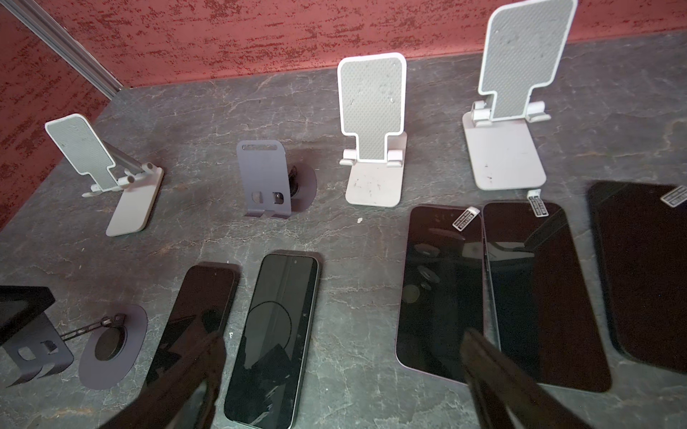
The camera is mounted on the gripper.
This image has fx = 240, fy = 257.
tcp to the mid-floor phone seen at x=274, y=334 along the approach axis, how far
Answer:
101 millimeters or so.
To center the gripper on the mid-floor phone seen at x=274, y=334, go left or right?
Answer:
From what I can see, left.
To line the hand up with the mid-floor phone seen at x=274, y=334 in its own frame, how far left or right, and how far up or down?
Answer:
Move the gripper 65 millimeters left and 122 millimeters down.
